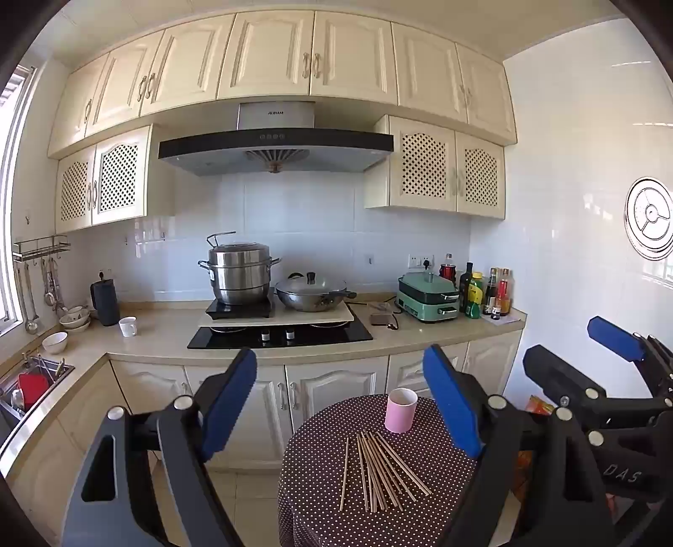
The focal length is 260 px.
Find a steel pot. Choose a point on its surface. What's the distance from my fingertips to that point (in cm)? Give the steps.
Where the fingertips would meet: at (338, 349), depth ~ 13.1 cm
Steel pot: at (309, 293), depth ~ 103.8 cm
Forward = object depth - fingertip depth = 103.8 - 13.1 = 90.7 cm
Right of the fingertips ~ -11.7 cm
Down from the fingertips ~ 1.3 cm
Total distance = sqrt(forward**2 + right**2 + down**2) = sqrt(90.7**2 + (-11.7)**2 + 1.3**2) = 91.5 cm
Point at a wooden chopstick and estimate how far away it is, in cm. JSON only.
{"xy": [347, 437], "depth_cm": 61.4}
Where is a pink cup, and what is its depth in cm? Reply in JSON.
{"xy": [403, 399], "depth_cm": 65.9}
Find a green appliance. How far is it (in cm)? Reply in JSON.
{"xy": [428, 297], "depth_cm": 111.8}
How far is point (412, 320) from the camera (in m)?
1.20
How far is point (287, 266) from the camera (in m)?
1.39
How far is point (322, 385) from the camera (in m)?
0.95
